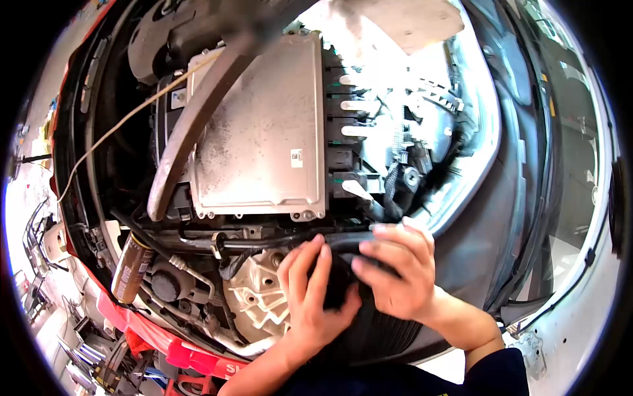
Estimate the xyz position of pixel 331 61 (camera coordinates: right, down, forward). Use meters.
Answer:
(0.018, -0.161, 0.179)

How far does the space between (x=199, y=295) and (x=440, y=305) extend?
1.470 ft

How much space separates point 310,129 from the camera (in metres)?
0.199

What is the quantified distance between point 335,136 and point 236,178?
0.118 m

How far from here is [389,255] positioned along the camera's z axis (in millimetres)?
175

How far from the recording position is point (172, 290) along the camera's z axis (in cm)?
30.0

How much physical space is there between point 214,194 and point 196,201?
34 mm

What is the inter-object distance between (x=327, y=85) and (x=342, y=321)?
0.268m

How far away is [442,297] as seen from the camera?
222mm

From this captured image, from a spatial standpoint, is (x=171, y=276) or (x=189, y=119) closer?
(x=189, y=119)

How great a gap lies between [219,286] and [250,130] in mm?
333

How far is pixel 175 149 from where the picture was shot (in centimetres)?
16.9

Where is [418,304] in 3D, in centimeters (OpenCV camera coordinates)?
(10.3, 9.6, 16.8)

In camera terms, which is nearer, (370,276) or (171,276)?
(370,276)

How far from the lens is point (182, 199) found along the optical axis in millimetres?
232

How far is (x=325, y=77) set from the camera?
0.604 ft

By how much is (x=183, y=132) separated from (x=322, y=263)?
0.650 ft

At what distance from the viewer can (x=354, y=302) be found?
222 mm

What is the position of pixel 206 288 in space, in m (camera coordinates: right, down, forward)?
(-0.249, 0.182, 0.387)

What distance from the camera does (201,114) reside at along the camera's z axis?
15.7cm
